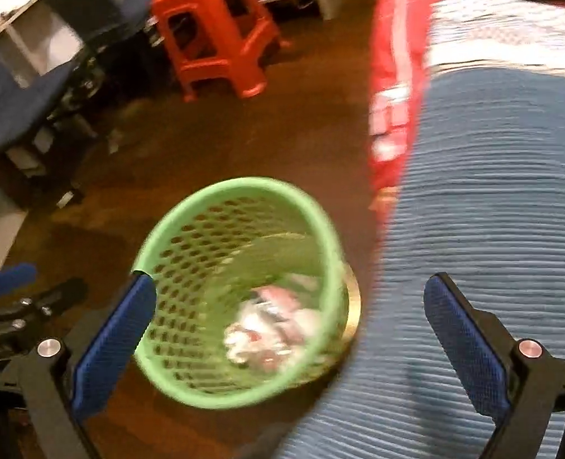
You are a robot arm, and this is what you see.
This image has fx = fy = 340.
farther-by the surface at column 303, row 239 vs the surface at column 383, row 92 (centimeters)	18.7
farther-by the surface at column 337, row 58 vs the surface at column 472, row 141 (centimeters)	94.3
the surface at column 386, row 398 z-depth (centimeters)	15.6
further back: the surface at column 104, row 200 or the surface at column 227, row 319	surface at column 104, row 200
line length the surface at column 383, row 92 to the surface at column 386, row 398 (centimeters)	29.7
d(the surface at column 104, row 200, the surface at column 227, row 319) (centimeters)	89.8
